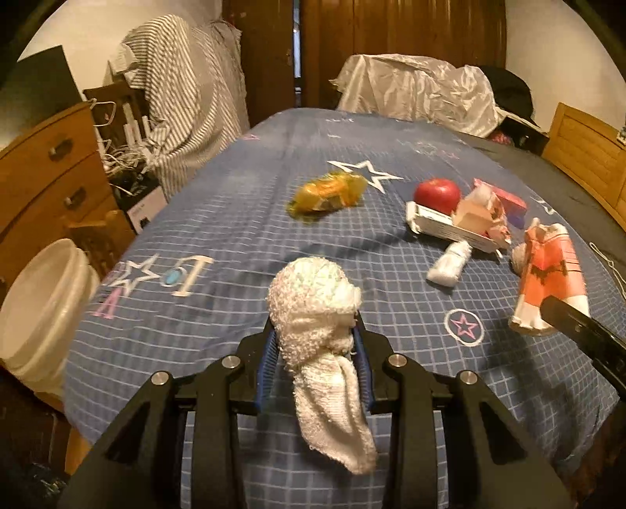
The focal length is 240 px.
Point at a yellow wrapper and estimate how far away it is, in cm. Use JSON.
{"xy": [326, 192], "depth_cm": 29.7}
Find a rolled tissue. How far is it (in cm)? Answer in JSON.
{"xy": [449, 266], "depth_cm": 20.6}
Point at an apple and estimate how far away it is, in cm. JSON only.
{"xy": [438, 191], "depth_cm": 28.8}
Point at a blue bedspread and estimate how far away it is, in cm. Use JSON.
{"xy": [234, 243], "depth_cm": 25.9}
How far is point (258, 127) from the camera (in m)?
0.730
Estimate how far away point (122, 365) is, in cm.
12.9
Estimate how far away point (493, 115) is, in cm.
105.2
